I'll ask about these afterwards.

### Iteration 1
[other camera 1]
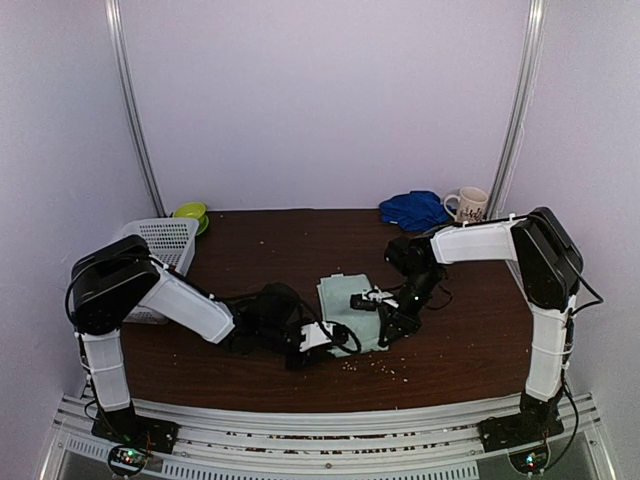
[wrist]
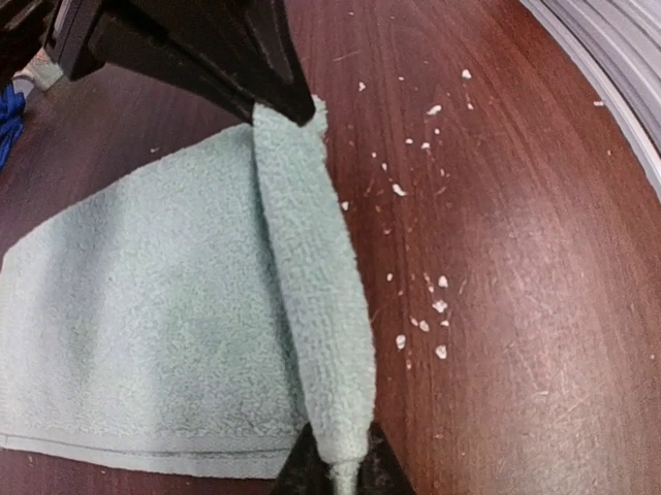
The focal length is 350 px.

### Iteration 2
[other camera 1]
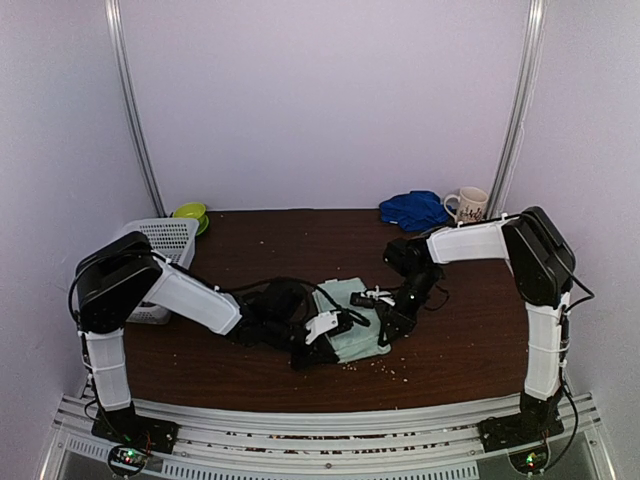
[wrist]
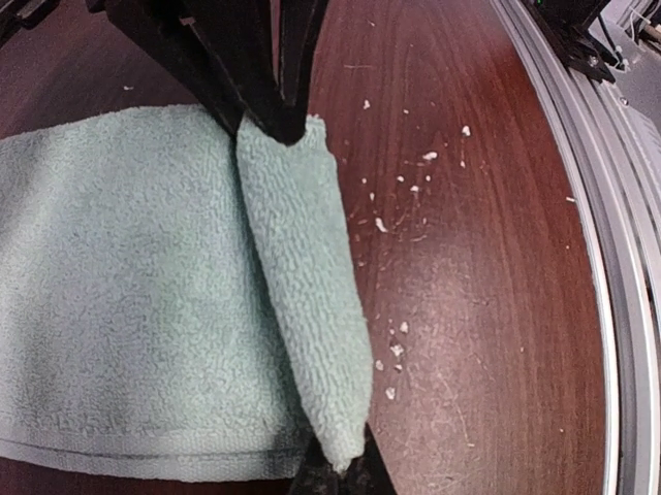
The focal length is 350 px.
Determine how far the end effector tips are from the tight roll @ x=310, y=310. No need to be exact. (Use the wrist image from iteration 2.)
Roughly 4 cm.
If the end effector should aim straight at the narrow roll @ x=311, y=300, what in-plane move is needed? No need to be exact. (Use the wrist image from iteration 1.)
Shift 1 cm left and 4 cm up.
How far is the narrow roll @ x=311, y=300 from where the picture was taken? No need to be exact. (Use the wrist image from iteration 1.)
8 cm from the camera.
